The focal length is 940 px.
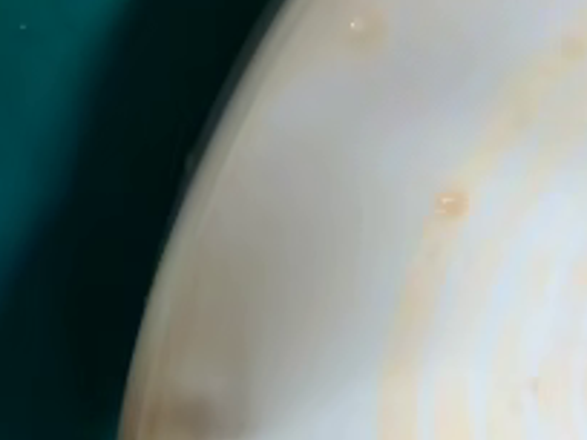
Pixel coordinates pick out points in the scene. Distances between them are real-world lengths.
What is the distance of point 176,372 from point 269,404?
0.012 m

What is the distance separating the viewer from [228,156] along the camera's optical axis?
0.308ft

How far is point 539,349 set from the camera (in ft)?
0.392

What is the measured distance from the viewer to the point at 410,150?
10.3 cm

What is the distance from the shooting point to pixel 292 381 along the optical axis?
105mm

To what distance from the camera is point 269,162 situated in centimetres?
9.6

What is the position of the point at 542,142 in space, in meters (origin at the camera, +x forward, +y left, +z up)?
(0.109, -0.027, 0.009)

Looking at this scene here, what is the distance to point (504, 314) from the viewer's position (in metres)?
0.115

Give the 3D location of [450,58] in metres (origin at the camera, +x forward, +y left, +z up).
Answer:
(0.101, -0.016, 0.017)

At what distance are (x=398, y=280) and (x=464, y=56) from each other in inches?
1.01

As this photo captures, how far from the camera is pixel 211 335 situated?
9.9 centimetres

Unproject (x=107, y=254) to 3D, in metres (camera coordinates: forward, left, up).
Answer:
(0.093, 0.019, -0.003)

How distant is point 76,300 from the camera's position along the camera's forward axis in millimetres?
94

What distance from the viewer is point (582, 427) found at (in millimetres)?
128
